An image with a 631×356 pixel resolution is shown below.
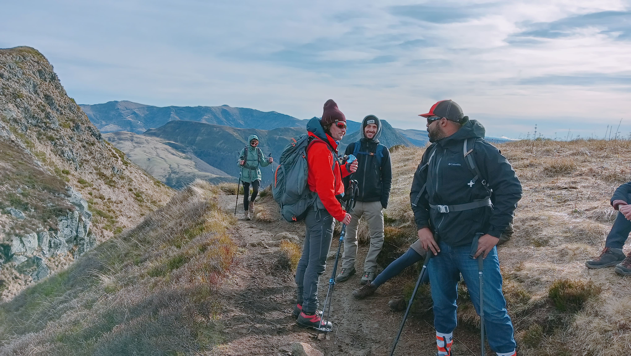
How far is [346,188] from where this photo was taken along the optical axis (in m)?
5.05

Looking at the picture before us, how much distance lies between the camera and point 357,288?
593 cm

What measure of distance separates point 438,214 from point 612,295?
2.00m

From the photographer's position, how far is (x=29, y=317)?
10602 mm

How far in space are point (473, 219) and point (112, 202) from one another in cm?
5633

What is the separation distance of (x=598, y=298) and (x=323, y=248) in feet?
9.37

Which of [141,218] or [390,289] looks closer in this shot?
[390,289]

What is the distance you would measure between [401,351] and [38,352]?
4.59m

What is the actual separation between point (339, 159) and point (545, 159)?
775 cm

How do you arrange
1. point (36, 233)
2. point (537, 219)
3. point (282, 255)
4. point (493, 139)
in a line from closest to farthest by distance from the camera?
point (537, 219) → point (282, 255) → point (493, 139) → point (36, 233)

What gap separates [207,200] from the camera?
1326cm

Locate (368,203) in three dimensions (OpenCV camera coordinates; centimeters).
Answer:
(87, 42, 576)

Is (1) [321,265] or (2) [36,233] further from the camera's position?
(2) [36,233]

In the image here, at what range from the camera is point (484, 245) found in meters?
2.94

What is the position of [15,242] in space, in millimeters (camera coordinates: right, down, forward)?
(-27001, 5762, 31828)

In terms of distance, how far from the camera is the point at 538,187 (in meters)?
7.47

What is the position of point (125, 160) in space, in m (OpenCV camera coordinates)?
(-33.97, -3.06, 63.38)

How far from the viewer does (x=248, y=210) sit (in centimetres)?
1128

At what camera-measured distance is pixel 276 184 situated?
4457 millimetres

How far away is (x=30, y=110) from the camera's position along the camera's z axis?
4984 centimetres

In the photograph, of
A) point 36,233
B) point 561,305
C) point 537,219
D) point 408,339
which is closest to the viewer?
point 561,305

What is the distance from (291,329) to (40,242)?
4022 centimetres
